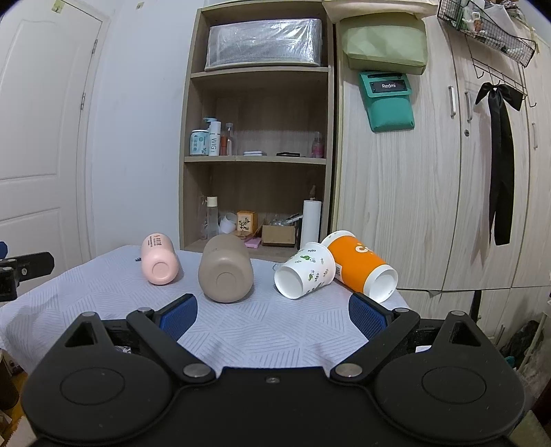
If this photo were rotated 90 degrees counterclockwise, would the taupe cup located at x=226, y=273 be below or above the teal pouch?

below

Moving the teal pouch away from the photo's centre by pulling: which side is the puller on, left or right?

right

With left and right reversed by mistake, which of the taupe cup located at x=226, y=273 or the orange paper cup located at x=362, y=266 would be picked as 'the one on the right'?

the taupe cup

